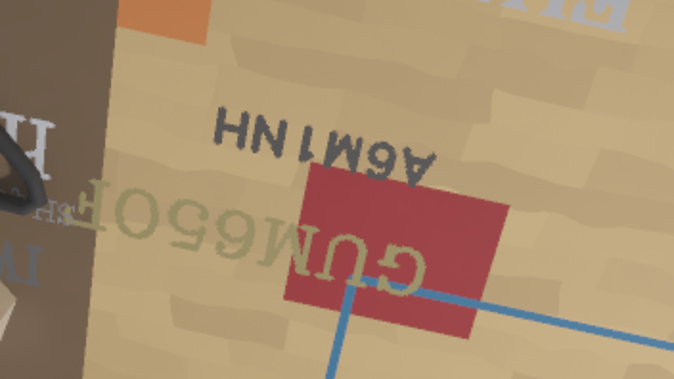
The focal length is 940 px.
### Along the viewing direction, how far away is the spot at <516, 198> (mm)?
Approximately 254 millimeters

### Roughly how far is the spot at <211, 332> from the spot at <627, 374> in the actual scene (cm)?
Approximately 12.3 centimeters

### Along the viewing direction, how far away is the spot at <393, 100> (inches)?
Approximately 9.7 inches

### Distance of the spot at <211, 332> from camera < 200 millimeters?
No

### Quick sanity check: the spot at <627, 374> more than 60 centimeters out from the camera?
No

